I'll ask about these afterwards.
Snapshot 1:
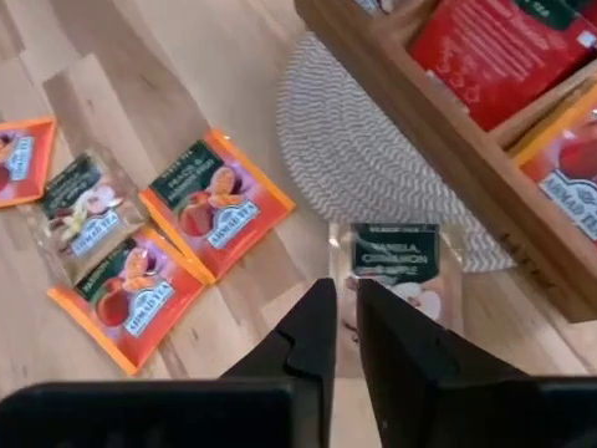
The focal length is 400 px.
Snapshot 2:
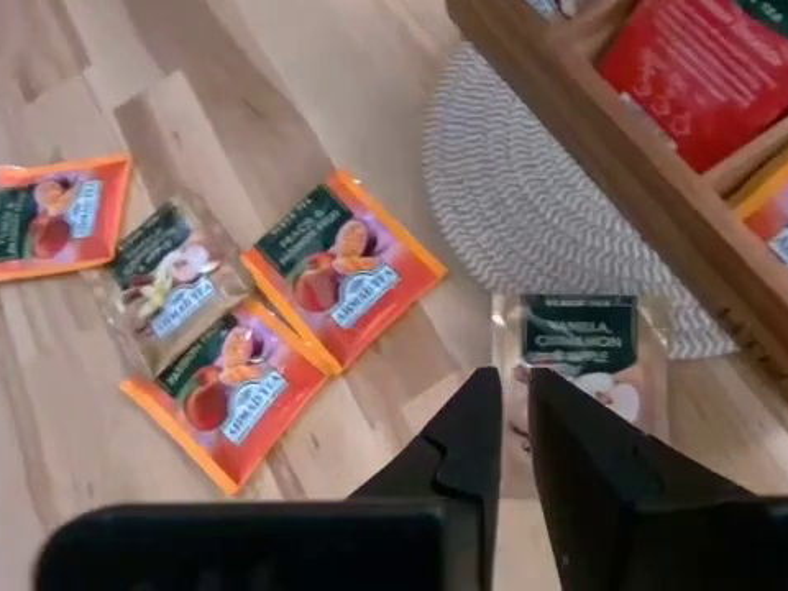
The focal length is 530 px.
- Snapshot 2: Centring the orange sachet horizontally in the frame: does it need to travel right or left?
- Right
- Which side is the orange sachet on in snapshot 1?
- Left
